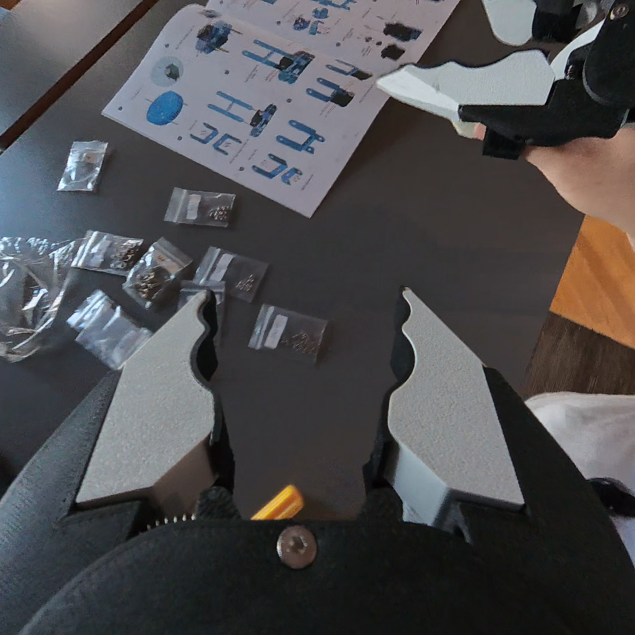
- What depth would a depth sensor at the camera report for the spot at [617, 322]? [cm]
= 145.8
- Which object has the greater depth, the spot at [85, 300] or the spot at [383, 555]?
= spot at [85, 300]
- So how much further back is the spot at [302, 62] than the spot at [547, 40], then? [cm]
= 16.9
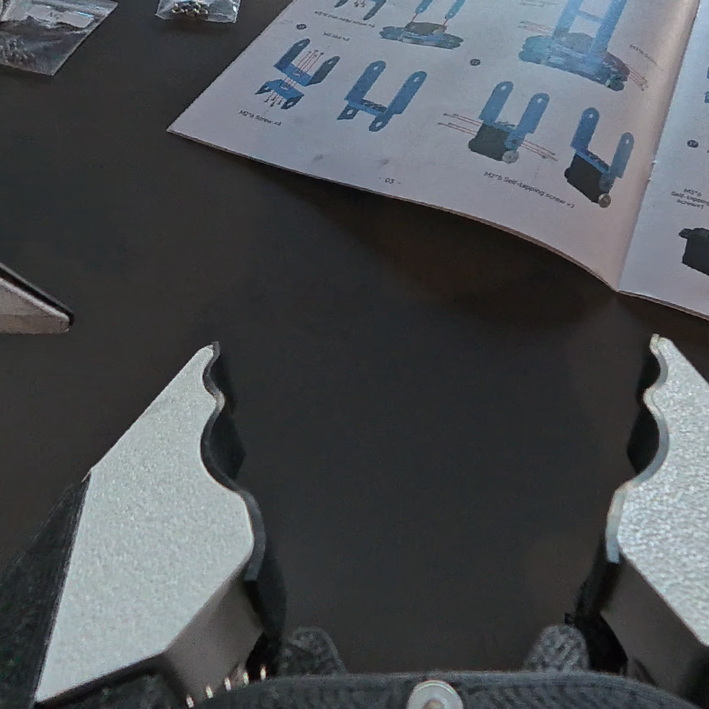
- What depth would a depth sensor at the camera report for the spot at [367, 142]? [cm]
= 22.2
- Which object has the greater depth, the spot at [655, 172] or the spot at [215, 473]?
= spot at [655, 172]
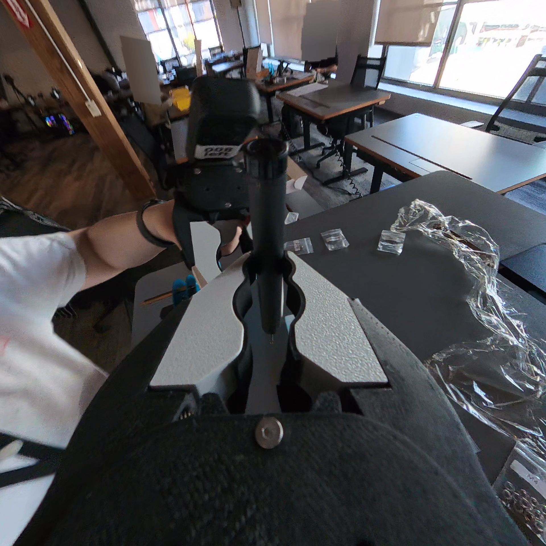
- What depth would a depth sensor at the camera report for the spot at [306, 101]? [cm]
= 250.7
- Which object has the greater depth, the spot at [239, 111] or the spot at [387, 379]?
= spot at [239, 111]
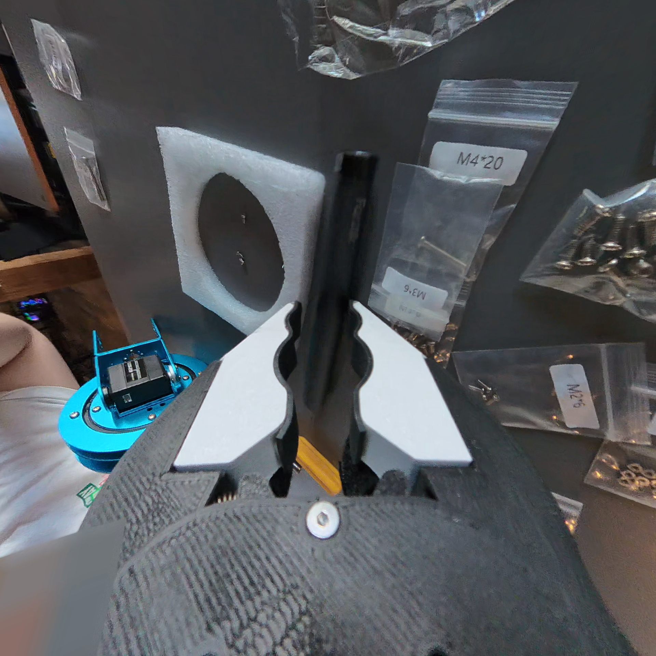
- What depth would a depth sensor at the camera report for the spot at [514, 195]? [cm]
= 9.3
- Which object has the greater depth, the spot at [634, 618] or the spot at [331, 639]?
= spot at [634, 618]
